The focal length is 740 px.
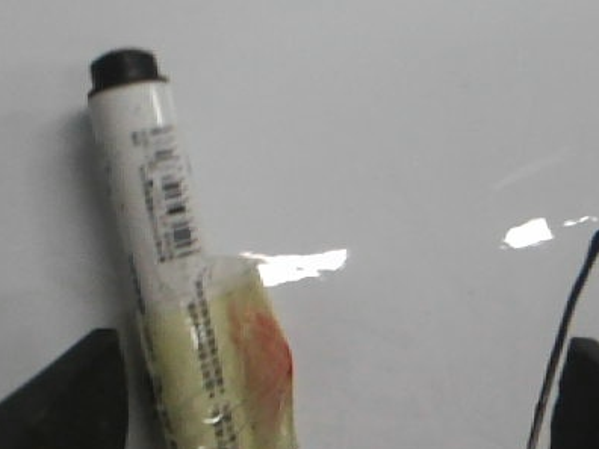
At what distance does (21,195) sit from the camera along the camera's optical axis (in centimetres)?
16.3

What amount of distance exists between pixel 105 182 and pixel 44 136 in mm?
16

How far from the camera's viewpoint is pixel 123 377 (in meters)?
0.110

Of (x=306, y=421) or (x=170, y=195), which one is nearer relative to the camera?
(x=170, y=195)

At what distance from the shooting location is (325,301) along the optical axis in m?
0.180

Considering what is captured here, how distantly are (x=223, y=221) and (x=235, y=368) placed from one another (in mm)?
37

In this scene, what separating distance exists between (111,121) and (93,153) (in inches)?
0.80

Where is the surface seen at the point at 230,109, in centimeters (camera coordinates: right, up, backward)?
(-1.6, 2.7, -17.4)

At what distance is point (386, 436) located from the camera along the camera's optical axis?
182mm

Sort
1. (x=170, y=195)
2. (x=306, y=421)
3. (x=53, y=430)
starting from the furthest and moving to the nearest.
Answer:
(x=306, y=421)
(x=170, y=195)
(x=53, y=430)

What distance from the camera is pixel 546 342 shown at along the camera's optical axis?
0.191m

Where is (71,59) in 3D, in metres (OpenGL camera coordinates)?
(-0.050, 0.036, -0.165)

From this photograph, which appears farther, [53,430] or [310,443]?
[310,443]

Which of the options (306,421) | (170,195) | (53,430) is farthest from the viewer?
(306,421)

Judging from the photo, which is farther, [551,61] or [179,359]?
[551,61]

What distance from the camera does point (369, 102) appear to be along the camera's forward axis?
18.3 cm

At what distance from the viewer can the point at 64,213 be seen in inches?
6.53

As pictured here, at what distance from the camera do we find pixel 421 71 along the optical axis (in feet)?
0.612

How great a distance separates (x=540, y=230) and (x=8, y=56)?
0.438 feet

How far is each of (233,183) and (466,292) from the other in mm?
65

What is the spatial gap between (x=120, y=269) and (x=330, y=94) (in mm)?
64

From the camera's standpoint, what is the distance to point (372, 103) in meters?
0.183

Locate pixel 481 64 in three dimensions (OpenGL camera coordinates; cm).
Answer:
(4.7, 4.2, -19.0)
